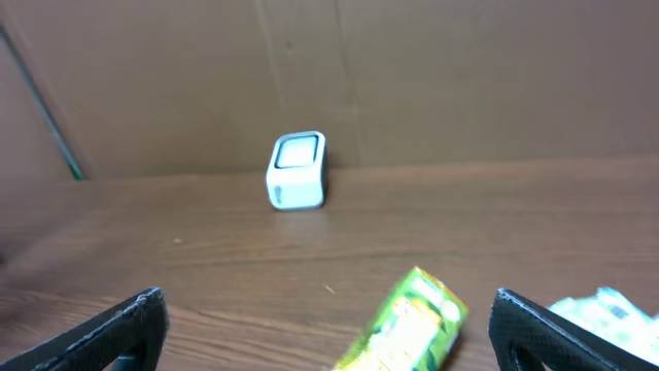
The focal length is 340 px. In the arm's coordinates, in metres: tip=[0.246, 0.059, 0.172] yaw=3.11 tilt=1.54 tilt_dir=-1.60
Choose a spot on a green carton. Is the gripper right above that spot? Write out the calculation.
Green carton: pixel (406, 340)
Where the gripper would land: below the image
Error right in the image ≈ 0.033 m
Error up in the image ≈ 0.098 m
Image right, in the arm's axes = (cos(yaw), sin(yaw)) = (cos(3.11), sin(3.11)) = (-1.000, 0.032)
Image up, in the arm's axes = (-sin(yaw), cos(yaw)) = (-0.032, -1.000)
Move = error right * image right + error up * image up = 0.033 * (-1.000, 0.032) + 0.098 * (-0.032, -1.000) = (-0.036, -0.097) m
Target = tip + move = (0.246, 0.059) + (-0.036, -0.097) = (0.210, -0.038) m
Length of the move = sqrt((-0.036)^2 + (-0.097)^2) = 0.103 m
Lined up (within 0.02 m)? 0.103 >= 0.02, so no
